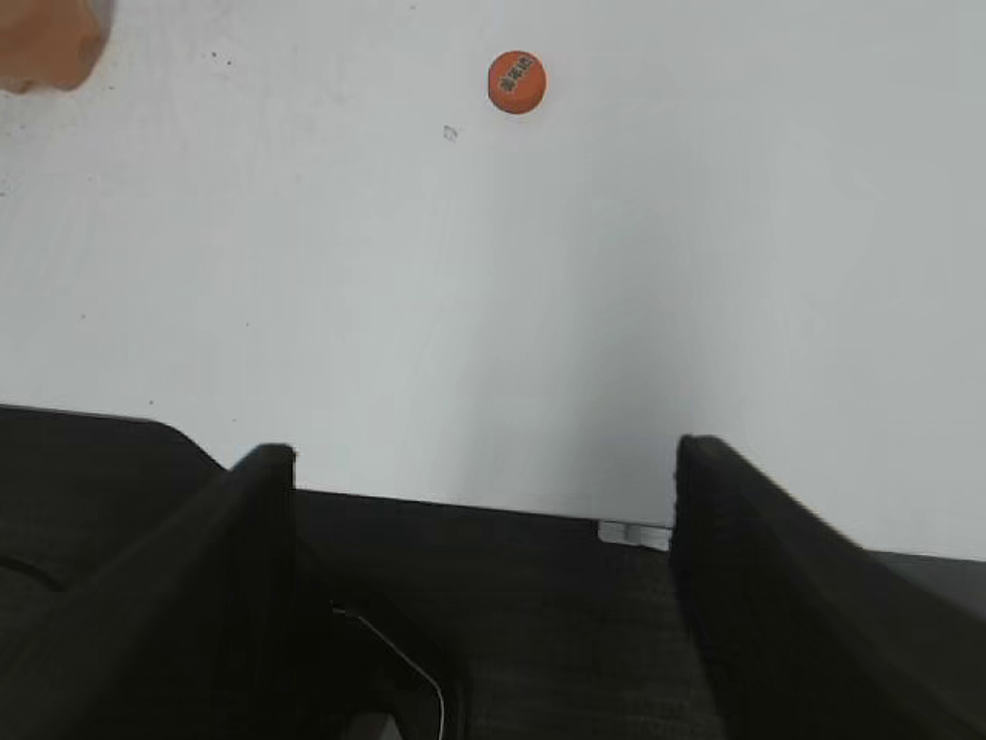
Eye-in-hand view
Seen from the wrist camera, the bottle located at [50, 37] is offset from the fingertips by 20.2 centimetres to the left.
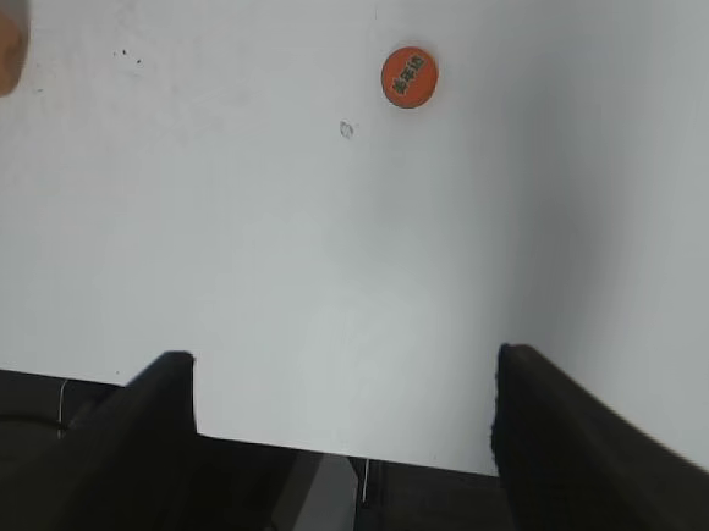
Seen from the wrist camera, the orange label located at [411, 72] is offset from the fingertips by 3.7 centimetres to the right.
